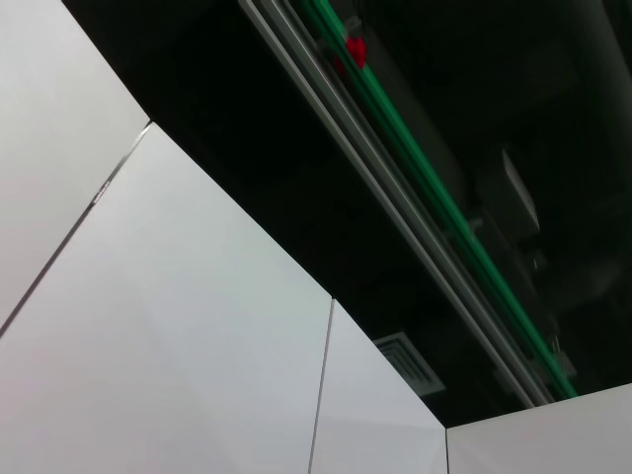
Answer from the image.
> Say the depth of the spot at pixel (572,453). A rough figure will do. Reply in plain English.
The spot at pixel (572,453) lies at roughly 41 in from the camera.
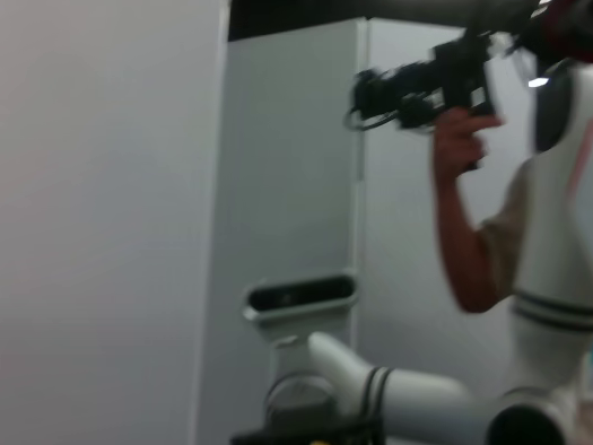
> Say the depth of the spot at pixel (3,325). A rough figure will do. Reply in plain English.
The spot at pixel (3,325) lies at roughly 35 in from the camera.
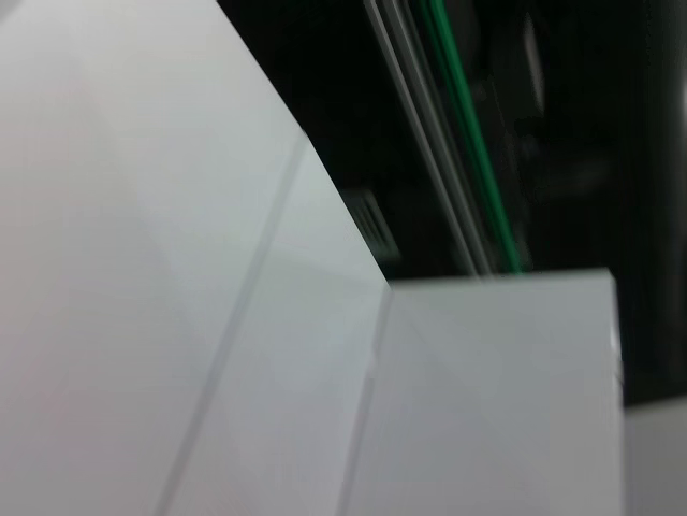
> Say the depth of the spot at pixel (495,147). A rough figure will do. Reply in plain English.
The spot at pixel (495,147) lies at roughly 127 in from the camera.
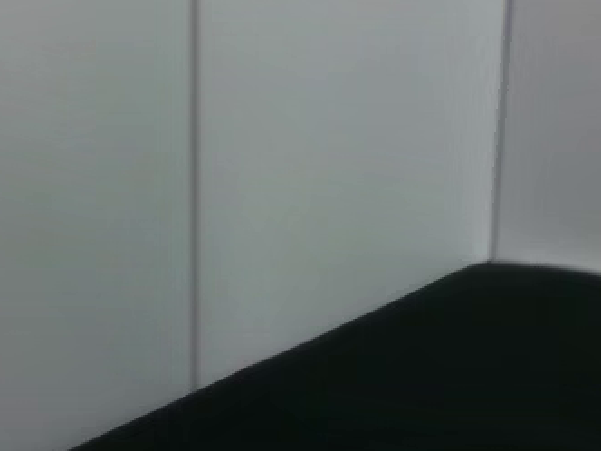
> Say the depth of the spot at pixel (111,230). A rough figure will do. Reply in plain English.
The spot at pixel (111,230) lies at roughly 24 in from the camera.
